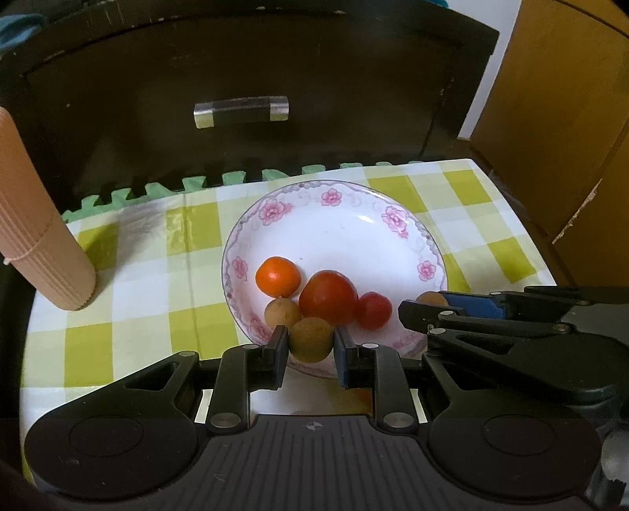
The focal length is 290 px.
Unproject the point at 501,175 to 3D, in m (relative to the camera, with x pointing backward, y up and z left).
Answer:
(-0.730, 0.274, -0.568)

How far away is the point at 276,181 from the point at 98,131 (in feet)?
0.685

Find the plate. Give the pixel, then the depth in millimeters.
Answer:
[397, 220], 272 millimeters

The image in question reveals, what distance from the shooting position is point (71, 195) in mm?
264

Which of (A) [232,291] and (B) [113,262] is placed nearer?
(A) [232,291]

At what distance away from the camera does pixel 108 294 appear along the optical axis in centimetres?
22.1

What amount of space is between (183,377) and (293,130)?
10.99 inches

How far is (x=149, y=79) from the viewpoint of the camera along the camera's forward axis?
0.199 m

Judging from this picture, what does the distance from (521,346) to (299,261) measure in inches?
7.85

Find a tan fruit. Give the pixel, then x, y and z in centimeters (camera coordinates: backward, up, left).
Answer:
(309, 339), at (-14.5, -3.7, 0.2)

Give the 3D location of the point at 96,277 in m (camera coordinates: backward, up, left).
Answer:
(-0.228, -0.011, 0.211)

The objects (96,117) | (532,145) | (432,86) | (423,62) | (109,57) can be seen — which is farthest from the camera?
(532,145)

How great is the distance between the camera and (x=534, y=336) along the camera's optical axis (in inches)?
3.50

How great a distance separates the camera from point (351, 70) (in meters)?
0.243

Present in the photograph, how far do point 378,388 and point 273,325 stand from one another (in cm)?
13.4

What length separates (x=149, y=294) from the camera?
0.229 meters

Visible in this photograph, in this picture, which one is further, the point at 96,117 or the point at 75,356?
the point at 96,117

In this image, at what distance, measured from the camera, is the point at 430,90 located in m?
0.273

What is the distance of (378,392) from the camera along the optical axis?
0.241 ft
